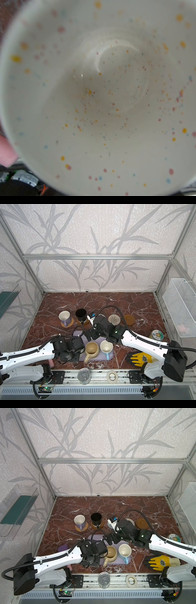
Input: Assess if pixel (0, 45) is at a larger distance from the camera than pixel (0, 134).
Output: No
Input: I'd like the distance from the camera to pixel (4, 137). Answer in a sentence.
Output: The picture puts pixel (4, 137) at a depth of 17.4 cm.
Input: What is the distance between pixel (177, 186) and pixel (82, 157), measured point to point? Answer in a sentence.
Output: Pixel (82, 157) lies at a distance from pixel (177, 186) of about 5.0 cm.
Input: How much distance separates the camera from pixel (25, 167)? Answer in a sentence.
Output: The range from the camera to pixel (25, 167) is 19.3 cm.
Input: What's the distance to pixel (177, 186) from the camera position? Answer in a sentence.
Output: Pixel (177, 186) lies at roughly 4.8 cm from the camera.
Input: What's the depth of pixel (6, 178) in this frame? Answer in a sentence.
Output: From the viewpoint of this photo, pixel (6, 178) is 18.6 cm away.
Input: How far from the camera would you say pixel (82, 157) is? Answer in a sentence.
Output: The distance from the camera to pixel (82, 157) is 6.6 cm.
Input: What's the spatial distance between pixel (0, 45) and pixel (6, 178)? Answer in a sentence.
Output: As the crow flies, pixel (0, 45) to pixel (6, 178) is 17.6 cm.
